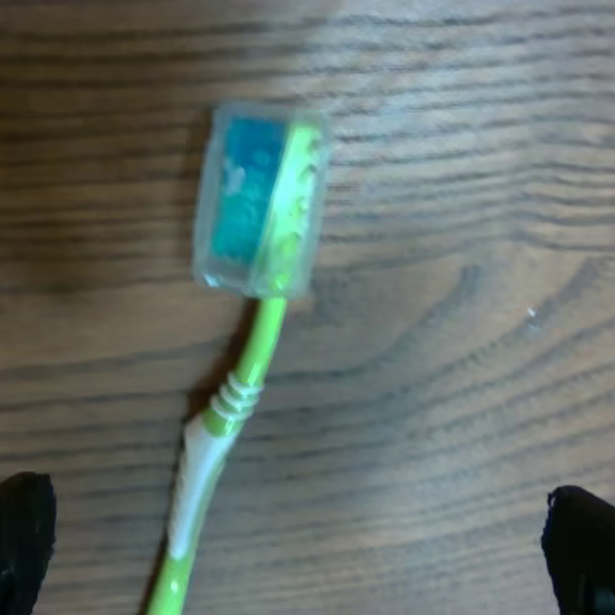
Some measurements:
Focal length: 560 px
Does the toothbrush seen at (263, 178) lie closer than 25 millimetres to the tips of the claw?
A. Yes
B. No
B. No
